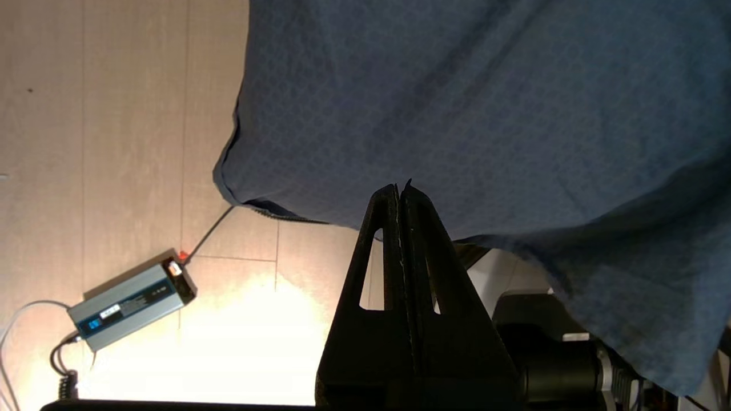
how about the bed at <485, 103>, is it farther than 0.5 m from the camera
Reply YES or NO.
NO.
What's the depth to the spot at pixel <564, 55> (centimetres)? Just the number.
19.9
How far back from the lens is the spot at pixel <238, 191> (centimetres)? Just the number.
30.2
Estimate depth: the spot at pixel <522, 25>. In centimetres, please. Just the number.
19.1
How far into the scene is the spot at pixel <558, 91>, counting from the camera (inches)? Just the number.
8.1
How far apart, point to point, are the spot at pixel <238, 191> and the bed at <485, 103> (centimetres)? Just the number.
20.0
